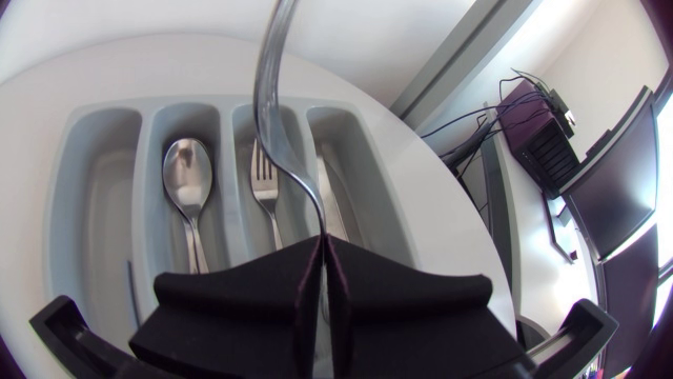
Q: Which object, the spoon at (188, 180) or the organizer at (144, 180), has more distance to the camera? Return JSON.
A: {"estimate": "spoon"}
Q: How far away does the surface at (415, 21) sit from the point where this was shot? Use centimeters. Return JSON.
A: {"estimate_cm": 45.8}
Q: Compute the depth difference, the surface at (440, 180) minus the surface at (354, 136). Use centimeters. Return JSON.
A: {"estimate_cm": 10.3}
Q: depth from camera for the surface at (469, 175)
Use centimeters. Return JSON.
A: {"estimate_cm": 149.1}
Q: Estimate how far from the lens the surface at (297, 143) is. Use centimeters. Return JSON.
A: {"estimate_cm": 19.6}
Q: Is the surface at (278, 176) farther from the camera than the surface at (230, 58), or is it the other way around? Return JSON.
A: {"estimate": "surface at (230, 58)"}
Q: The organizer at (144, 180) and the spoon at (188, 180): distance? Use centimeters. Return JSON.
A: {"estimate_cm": 4.7}
